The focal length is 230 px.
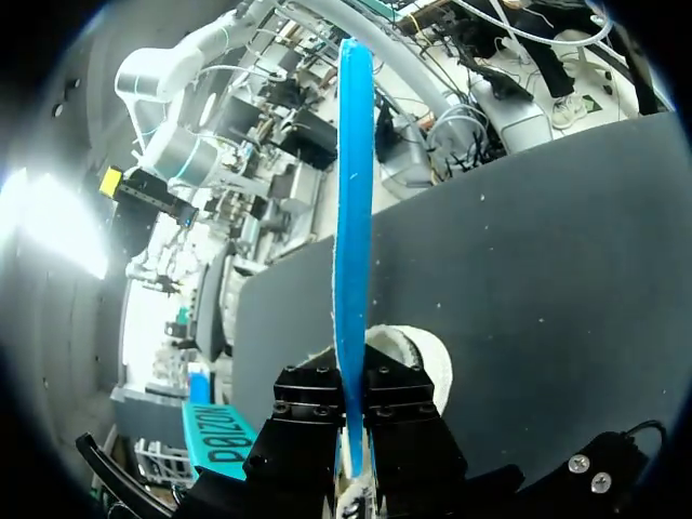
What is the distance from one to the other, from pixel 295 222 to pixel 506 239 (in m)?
2.090

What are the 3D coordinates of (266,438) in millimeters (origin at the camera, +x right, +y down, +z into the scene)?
(-26, 53, 52)

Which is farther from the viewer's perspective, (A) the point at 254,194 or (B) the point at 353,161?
(A) the point at 254,194

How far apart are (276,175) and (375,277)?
75.67 inches

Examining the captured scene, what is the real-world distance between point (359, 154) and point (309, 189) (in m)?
2.025

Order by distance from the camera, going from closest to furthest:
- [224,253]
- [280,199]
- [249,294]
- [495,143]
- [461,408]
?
[461,408] → [249,294] → [495,143] → [224,253] → [280,199]

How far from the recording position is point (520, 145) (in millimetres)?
598

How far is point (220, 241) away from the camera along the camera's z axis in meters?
3.884

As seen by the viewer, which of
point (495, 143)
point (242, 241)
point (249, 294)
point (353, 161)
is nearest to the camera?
point (353, 161)

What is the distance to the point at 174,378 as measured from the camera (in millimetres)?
3285

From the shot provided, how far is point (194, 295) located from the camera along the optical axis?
2.990 metres

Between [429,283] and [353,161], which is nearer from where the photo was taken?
[353,161]

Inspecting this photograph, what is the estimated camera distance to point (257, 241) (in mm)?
3009

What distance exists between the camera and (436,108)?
0.697 metres

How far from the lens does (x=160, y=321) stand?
3.183m

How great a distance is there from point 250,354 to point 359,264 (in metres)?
0.507

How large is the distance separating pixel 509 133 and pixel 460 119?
0.210 m

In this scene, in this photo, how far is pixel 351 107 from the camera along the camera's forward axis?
0.057 m

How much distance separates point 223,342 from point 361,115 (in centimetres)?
130.1

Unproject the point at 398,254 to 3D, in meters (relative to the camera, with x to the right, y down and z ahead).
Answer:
(0.046, -0.012, 0.228)

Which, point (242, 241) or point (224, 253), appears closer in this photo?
point (224, 253)

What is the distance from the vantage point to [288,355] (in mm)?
337

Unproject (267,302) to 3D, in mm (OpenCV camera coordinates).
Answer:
(-178, 75, 451)
